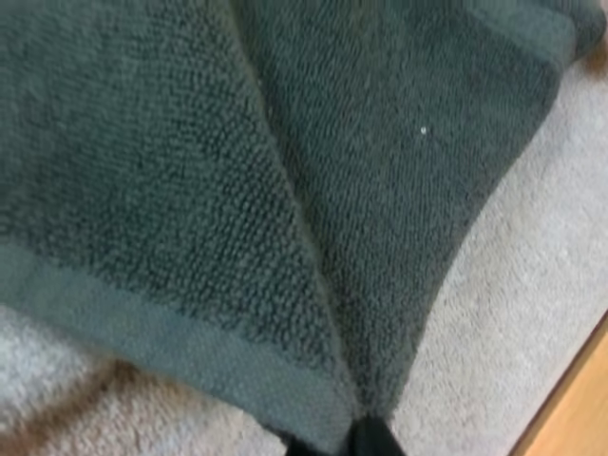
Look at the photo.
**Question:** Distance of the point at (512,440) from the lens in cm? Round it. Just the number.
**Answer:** 25

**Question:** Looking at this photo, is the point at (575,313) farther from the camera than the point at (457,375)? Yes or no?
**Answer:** Yes

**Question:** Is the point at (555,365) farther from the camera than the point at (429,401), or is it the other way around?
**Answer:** point at (555,365)

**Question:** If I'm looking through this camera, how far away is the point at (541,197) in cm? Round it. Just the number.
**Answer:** 27

